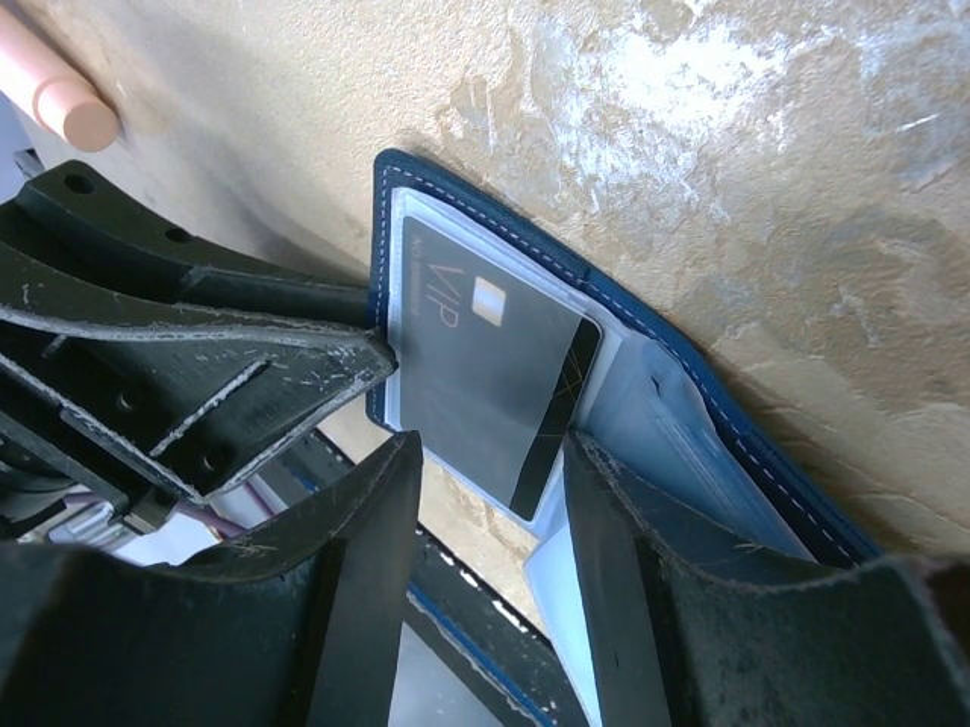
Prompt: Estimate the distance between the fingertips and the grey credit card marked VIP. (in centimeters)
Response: 2.2cm

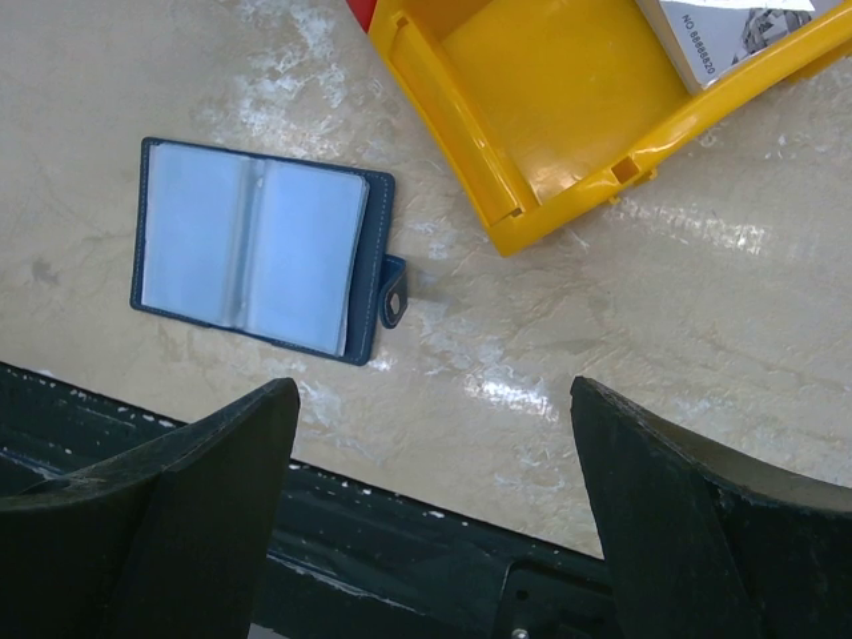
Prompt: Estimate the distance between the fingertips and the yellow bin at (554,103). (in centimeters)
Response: 16.8cm

